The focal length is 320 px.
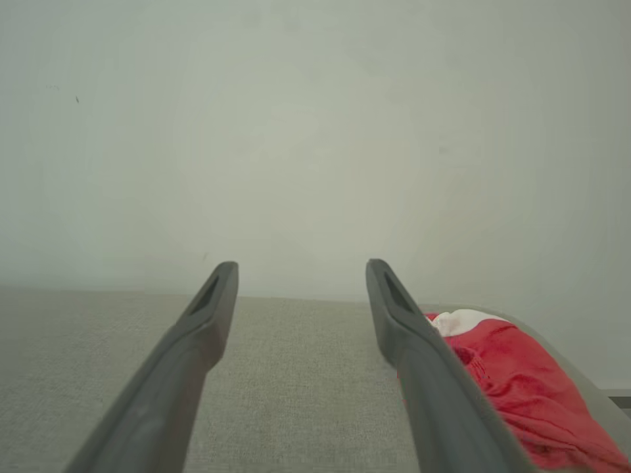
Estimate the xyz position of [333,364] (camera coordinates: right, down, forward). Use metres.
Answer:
(0.018, 0.125, 0.305)

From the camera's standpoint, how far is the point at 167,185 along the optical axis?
0.546 metres

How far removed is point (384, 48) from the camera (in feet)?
1.675

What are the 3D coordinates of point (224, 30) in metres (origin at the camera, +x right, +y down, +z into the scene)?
(-0.136, -0.309, 0.498)

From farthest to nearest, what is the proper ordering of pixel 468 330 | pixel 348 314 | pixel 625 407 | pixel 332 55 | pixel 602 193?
pixel 625 407 → pixel 602 193 → pixel 332 55 → pixel 348 314 → pixel 468 330

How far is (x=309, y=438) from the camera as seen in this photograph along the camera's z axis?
0.225 m

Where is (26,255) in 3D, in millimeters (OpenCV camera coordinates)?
(-530, 33, 570)

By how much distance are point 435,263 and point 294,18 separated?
18.13 inches

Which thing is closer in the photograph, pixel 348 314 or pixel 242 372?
pixel 242 372

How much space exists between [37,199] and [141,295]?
314mm

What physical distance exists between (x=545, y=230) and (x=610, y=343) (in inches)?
12.29

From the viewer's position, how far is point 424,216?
568 mm

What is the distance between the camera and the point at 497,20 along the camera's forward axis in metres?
0.504

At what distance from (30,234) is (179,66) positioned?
40.0 cm

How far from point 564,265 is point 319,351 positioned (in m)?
0.540

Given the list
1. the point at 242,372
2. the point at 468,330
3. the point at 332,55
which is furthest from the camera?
the point at 332,55

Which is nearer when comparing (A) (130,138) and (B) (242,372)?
(B) (242,372)

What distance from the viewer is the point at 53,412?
0.745 ft

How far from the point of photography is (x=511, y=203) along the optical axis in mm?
565

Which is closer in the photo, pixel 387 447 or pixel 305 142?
pixel 387 447

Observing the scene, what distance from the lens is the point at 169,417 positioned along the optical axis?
0.061m

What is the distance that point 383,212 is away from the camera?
56.5cm

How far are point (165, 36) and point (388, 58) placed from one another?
341 millimetres
